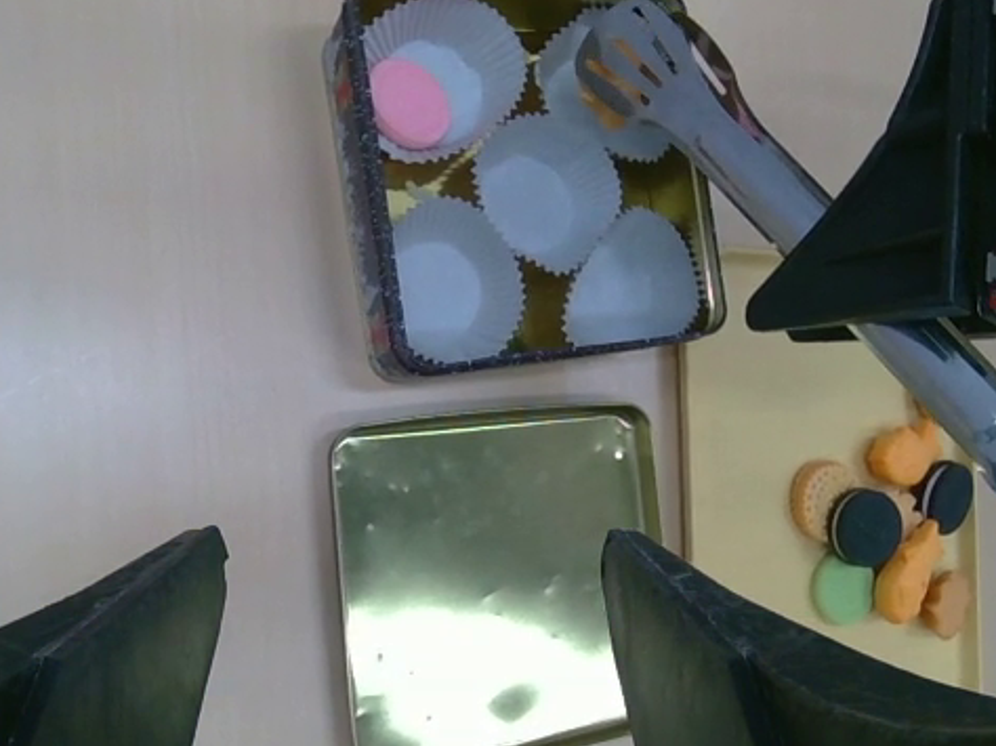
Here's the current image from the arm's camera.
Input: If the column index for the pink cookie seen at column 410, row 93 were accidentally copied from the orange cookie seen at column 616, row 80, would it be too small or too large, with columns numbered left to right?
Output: too large
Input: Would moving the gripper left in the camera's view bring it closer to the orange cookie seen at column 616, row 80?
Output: no
